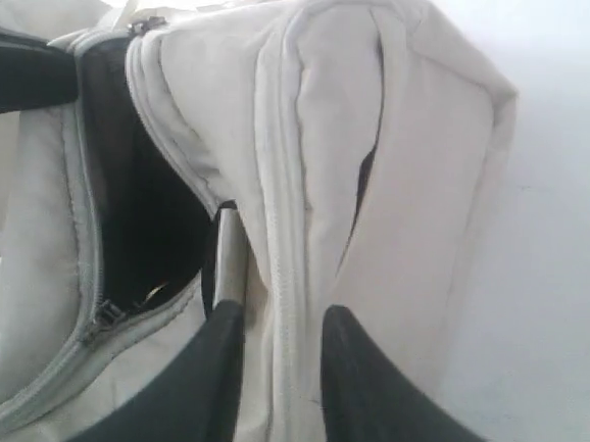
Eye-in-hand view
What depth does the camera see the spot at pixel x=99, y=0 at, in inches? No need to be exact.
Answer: About 19 in.
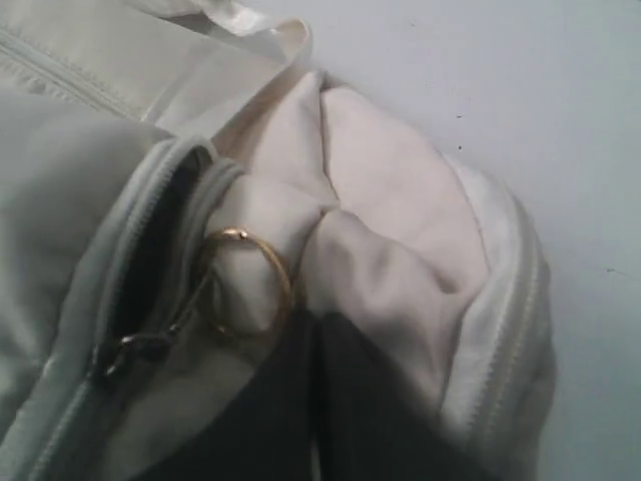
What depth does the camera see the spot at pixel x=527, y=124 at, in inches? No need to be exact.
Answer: About 13 in.
